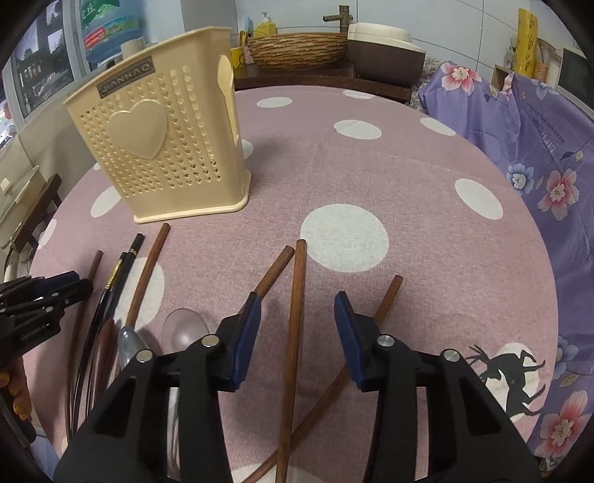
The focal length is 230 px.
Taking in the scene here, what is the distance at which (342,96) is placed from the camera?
0.400 meters

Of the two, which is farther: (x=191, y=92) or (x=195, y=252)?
(x=195, y=252)

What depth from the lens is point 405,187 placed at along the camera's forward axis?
21.2 cm

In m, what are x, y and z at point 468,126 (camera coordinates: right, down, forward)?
(0.478, -0.316, 0.444)

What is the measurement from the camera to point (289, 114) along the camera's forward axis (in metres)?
0.338

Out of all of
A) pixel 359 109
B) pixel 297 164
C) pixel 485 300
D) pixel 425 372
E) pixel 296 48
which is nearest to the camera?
pixel 425 372

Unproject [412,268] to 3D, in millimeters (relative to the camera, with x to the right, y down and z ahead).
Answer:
(86, 21, 155)

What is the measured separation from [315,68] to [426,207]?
668 mm

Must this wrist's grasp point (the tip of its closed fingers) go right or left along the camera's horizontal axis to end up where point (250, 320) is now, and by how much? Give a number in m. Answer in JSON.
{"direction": "left", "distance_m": 0.022}

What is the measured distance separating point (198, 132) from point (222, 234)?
85 mm

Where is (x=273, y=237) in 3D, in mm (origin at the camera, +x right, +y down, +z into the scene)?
(-19, -2, 180)

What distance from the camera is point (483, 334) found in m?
0.115

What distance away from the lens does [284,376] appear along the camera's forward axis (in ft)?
0.380

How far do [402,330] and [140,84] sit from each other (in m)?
0.235

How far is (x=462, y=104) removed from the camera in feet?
1.379

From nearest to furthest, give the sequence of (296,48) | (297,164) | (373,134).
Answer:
(297,164) → (373,134) → (296,48)

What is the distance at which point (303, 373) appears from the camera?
4.60 inches

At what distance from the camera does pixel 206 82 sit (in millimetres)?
109

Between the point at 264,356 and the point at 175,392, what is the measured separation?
6.3 centimetres

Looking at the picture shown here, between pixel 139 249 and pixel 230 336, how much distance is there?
160mm

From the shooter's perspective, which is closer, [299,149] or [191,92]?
[191,92]

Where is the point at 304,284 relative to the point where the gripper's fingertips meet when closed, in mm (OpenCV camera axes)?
(3, -7, 23)

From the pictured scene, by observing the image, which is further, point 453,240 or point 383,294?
point 453,240

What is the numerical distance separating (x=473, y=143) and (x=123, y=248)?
78.8 centimetres

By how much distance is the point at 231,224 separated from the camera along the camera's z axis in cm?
19.2

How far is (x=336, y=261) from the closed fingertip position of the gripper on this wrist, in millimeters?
48

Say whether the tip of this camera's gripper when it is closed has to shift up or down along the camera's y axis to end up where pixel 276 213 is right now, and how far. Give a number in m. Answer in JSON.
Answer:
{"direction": "up", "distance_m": 0.059}
